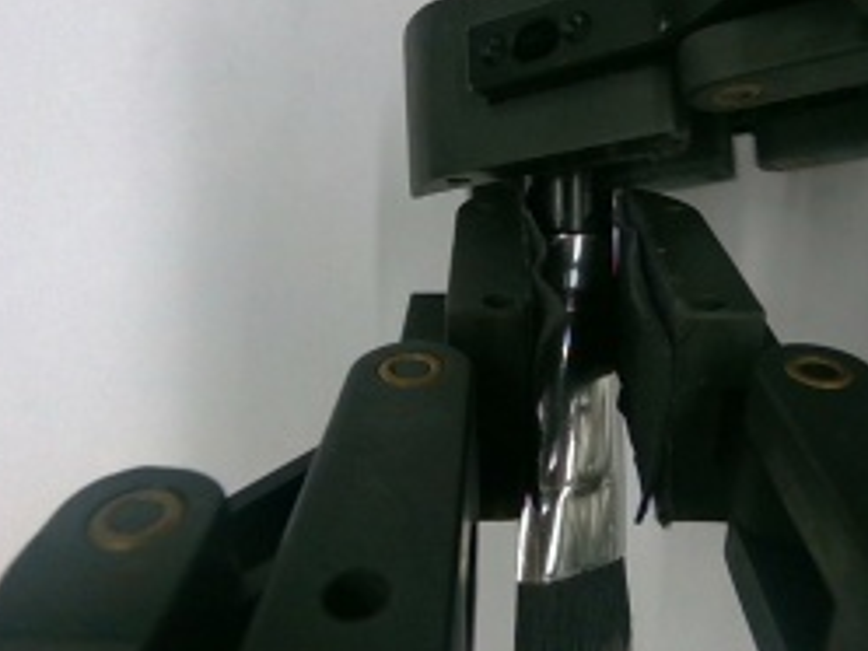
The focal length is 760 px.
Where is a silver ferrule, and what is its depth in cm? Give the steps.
Location: (568, 540)
Opposite edges: (572, 236), (572, 572)
Span in the image = 572 - 236 = 336 px
Physical span: about 4.3 cm
Depth = focal length * physical span / span in the image = 760 * 4.3 / 336 = 9.7 cm
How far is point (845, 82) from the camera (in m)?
0.082
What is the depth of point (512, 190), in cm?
10.3
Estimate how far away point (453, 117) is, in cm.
8.7
